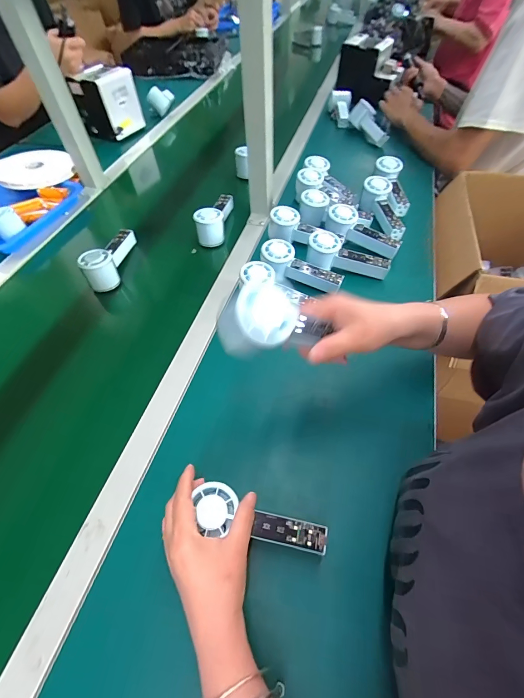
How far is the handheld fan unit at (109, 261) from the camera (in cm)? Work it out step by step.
Opposite edges: (81, 271), (136, 238)
Real size ≈ 12.4 cm
Size in the image = √((136 - 81)² + (271 - 238)²) = 64 px
Focal length ≈ 320 px
Depth = focal length × real size / size in the image = 320 × 12.4 / 64 = 62.0 cm
